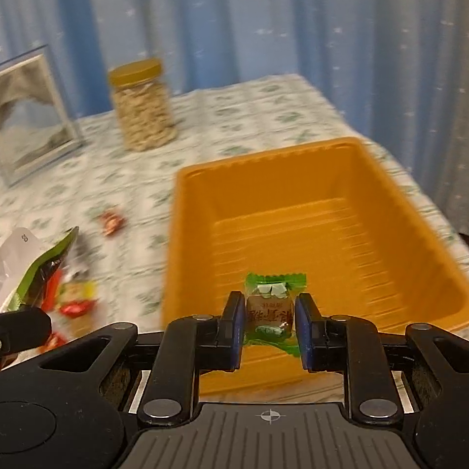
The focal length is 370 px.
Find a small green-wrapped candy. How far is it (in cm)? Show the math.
Pixel: (270, 306)
Endpoints: (269, 345), (276, 275)
Apparent size = sqrt((276 - 269)**2 + (345 - 275)**2) = 70 px
Physical size ~ 2.8 cm
Distance = focal length * physical size / apparent size = 370 * 2.8 / 70 = 14.8 cm
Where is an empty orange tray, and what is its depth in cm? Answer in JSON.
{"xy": [320, 217], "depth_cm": 40.9}
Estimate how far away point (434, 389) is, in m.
0.063
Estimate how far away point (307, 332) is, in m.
0.100
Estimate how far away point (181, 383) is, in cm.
6.4
